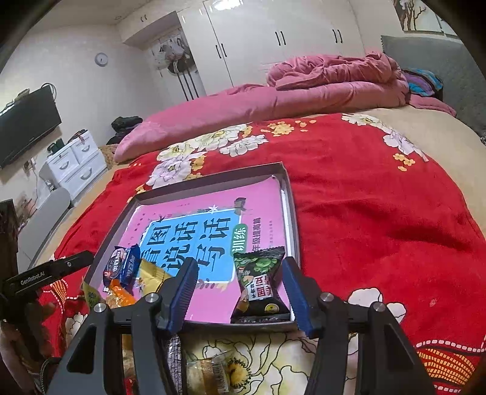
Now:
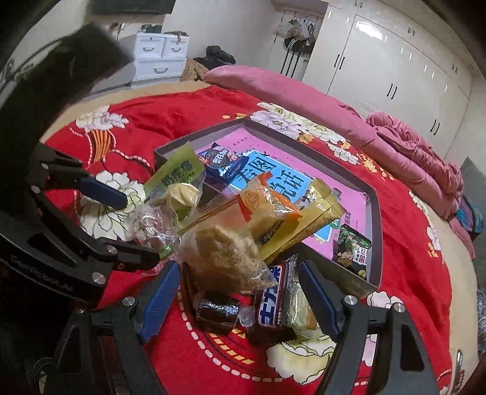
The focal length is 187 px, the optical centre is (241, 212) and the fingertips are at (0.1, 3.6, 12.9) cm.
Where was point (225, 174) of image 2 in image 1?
[122, 278]
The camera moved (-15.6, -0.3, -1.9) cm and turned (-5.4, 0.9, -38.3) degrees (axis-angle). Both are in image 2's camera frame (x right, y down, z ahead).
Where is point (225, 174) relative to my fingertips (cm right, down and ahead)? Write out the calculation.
Match in image 1: (122, 278)
Lens distortion: too large to triangulate
Estimated depth ≈ 21.9 cm
Right of the camera ≈ -1.9 cm
Down from the camera ≈ -4.6 cm
Offset = (right, down, depth) − fingertips = (-1.9, -4.6, 21.9) − (0.1, 3.6, 12.9) = (-2.0, -8.2, 9.0) cm
Is that point where the fingertips would close? no
